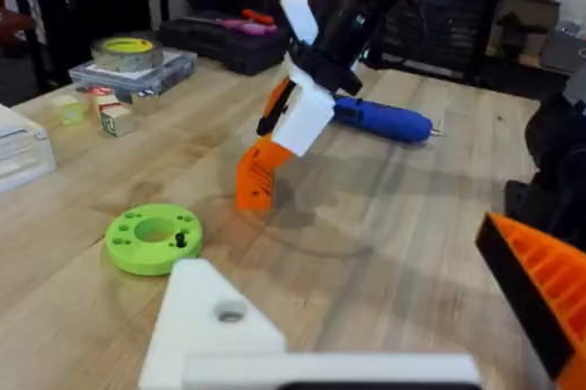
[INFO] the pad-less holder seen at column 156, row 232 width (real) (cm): 8.7
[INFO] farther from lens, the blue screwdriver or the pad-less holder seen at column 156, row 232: blue screwdriver
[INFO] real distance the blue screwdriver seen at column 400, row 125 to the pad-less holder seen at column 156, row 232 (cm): 39.1
